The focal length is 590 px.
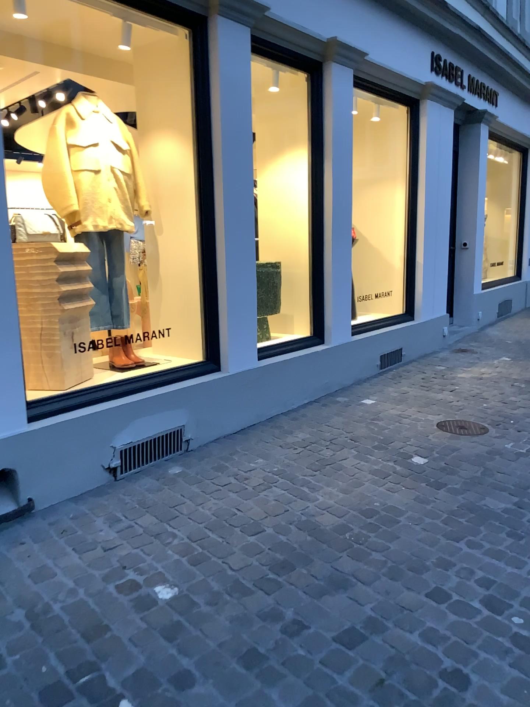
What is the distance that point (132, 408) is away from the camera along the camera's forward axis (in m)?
3.27

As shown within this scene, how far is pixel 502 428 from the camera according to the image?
3.89 metres

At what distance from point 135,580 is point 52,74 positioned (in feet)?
8.17

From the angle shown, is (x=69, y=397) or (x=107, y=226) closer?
(x=69, y=397)

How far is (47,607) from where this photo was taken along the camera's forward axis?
208 cm

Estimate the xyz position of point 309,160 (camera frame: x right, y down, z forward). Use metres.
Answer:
(0.36, -1.48, 4.67)

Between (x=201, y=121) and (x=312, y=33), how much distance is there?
1233mm

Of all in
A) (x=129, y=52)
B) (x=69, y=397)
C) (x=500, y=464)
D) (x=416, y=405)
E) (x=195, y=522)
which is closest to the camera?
(x=195, y=522)

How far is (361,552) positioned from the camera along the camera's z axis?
244 centimetres

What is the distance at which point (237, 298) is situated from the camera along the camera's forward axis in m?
3.87

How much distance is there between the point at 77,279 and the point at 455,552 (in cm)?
238

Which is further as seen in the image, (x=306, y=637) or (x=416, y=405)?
(x=416, y=405)

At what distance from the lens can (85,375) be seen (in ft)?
11.3

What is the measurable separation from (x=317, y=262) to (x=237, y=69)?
64.8 inches

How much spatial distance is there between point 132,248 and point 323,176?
5.44 ft

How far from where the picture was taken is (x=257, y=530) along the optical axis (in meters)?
2.63

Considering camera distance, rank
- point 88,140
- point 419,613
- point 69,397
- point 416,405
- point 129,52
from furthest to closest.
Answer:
1. point 416,405
2. point 129,52
3. point 88,140
4. point 69,397
5. point 419,613

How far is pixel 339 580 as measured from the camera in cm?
225

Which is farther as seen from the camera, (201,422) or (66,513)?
(201,422)

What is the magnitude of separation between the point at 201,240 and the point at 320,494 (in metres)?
1.82

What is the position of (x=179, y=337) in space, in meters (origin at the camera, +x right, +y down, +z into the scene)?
(-0.60, -0.06, 4.15)

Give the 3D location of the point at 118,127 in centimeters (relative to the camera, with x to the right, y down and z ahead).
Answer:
(-93, -140, 375)

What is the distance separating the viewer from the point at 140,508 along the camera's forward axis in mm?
2832
